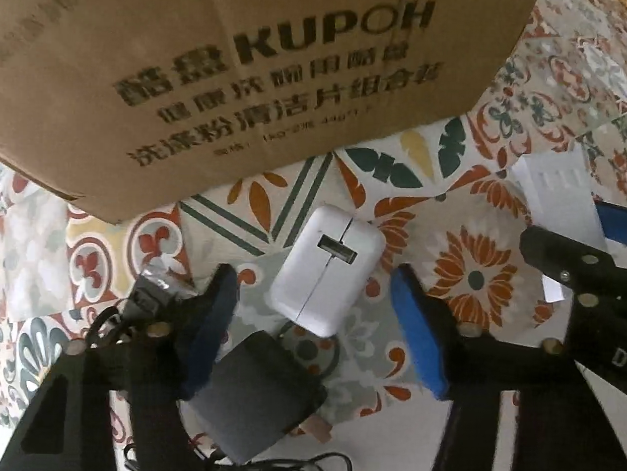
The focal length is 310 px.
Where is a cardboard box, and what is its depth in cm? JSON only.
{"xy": [201, 19], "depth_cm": 6.8}
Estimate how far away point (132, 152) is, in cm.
10.5
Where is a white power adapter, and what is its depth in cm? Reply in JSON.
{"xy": [332, 258], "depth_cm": 10.4}
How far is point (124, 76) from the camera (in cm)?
7.3
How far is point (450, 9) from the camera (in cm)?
8.8
